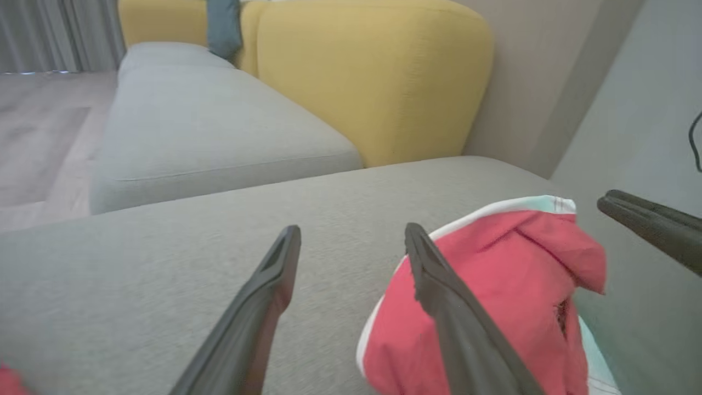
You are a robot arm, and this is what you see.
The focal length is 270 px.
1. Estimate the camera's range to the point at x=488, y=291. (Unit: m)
~0.192 m
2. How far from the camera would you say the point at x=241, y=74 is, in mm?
~1202 mm
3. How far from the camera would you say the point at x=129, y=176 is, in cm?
~44.6 cm
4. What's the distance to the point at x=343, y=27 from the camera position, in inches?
~28.9 in
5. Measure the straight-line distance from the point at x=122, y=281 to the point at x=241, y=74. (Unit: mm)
~1224 mm
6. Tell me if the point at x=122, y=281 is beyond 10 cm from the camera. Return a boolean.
True
